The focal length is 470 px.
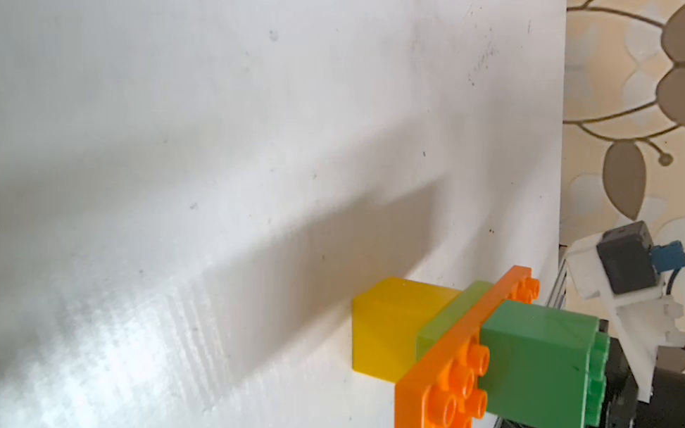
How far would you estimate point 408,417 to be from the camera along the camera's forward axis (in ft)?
0.43

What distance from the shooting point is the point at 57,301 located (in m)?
0.11

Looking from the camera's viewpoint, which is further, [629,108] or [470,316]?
[629,108]

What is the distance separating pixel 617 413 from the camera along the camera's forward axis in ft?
0.86

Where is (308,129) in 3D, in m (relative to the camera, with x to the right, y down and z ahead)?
(-0.010, -0.027, 0.165)

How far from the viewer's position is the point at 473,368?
0.16 m

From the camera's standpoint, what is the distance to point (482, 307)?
0.18 m

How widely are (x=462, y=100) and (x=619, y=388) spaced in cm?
19.8

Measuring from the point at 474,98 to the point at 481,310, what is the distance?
0.16 m

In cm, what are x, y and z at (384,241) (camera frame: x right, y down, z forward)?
(2.1, 1.2, 21.7)

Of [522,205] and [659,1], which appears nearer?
[522,205]

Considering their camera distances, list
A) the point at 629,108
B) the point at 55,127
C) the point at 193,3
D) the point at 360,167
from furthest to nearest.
the point at 629,108
the point at 360,167
the point at 193,3
the point at 55,127

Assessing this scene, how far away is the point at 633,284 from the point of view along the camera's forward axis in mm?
271

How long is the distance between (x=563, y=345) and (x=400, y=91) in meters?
0.12

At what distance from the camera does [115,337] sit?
120mm

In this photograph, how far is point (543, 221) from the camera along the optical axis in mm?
504

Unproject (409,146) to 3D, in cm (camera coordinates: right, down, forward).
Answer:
(3.4, -3.1, 22.6)

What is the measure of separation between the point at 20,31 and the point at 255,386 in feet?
0.36

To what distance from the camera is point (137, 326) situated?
0.12 metres

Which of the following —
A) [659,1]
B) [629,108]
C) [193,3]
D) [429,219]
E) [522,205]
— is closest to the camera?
[193,3]

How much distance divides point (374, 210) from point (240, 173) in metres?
0.08

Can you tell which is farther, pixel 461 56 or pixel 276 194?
pixel 461 56

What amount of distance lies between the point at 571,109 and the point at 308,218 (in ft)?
1.88
